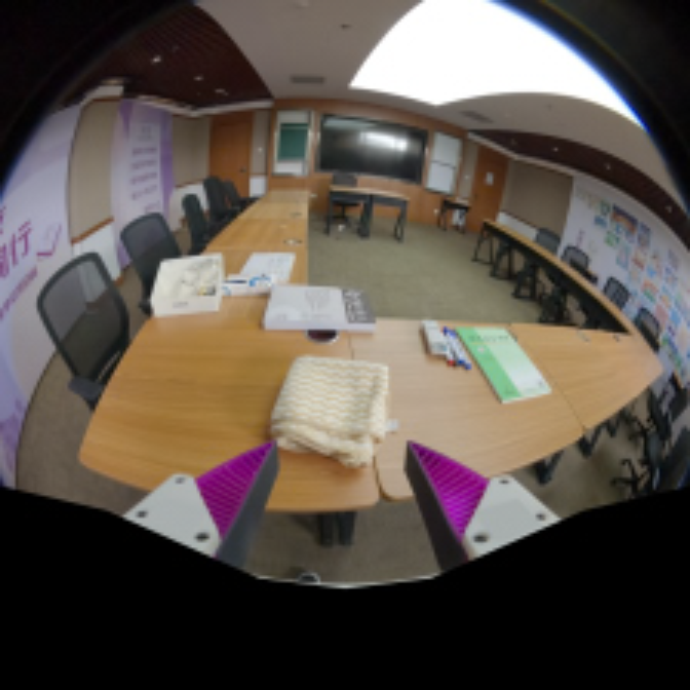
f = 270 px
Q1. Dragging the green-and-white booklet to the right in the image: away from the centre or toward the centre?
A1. Away from the centre

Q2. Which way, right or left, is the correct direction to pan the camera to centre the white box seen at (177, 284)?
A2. Left

